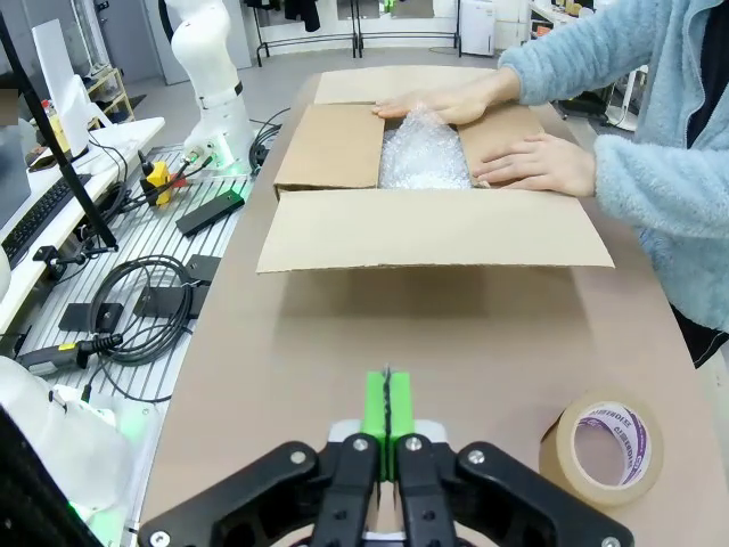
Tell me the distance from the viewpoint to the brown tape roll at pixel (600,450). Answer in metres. 0.300 meters
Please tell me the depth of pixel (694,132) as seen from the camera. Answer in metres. 0.355 meters
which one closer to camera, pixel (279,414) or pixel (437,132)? pixel (279,414)
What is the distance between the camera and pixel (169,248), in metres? 0.833 meters
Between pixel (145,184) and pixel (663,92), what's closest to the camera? pixel (663,92)
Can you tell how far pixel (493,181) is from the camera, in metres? 0.420 meters
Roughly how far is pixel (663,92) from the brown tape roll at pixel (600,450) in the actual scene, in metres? 0.449 meters
